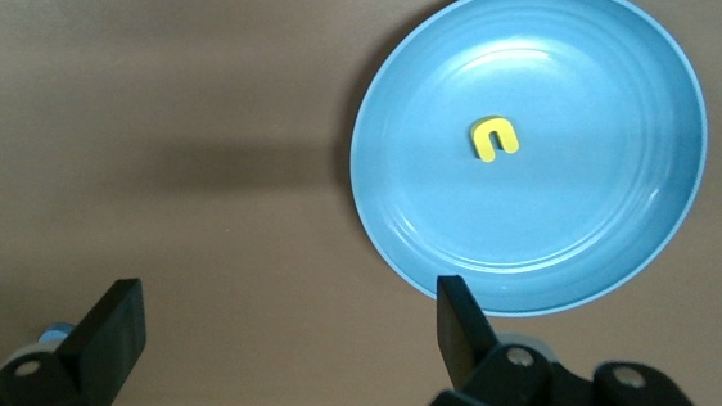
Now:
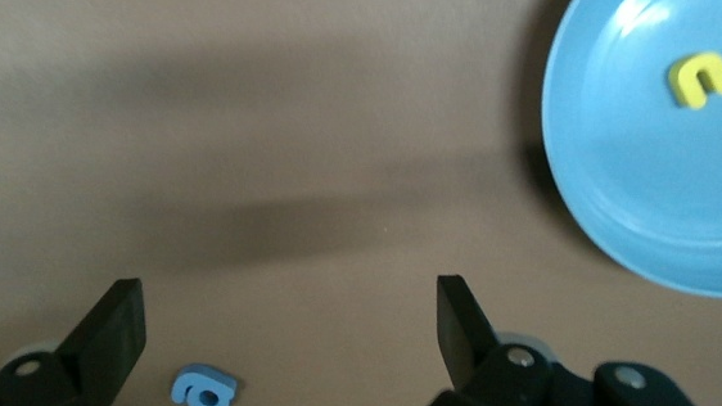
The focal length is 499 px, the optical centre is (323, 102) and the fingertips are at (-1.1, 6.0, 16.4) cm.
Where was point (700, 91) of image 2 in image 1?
[491, 147]
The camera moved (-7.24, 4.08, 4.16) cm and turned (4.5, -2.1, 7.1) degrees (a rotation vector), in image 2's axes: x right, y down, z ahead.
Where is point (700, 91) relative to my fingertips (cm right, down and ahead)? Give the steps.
Match in image 1: (491, 147)
Lens distortion: small
Without the rotation = (491, 147) rotated by (-4.5, 2.1, -7.1) degrees = (520, 165)
Parallax in x = 520 - 700 = -180 px
Pixels from centre = 520 - 323 = 197 px
Depth = (focal length × move right - pixels from centre × move ahead) / parallax = (499 × (-7.24) - 197 × 4.16) / (-180) = (-3612.76 - 819.52) / (-180) = -4432.28 / (-180) = 24.6 cm
Right of the camera ≈ 18.8 cm
Down from the camera ≈ -0.5 cm
From the fingertips = (right, down, depth) - fingertips = (18.8, -0.5, 24.6) - (-1.1, 6.0, 16.4) = (19.9, -6.5, 8.2) cm
Between the fingers? no
